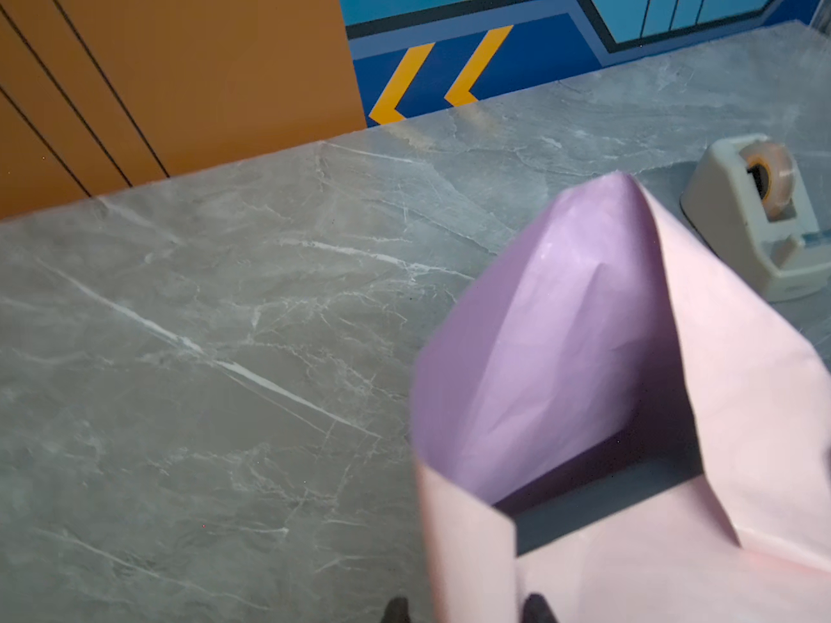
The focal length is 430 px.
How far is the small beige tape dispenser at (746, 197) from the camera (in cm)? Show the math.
Actual size ≈ 12.2 cm
Opposite edges: (709, 146), (814, 291)
Size in pixels = √((814 − 709)² + (291 − 146)²) = 179 px
Distance = focal length × actual size ÷ size in pixels = 430 × 12.2 ÷ 179 = 29.3 cm
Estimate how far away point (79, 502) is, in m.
0.251
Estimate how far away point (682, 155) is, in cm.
39.6
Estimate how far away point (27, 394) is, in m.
0.291
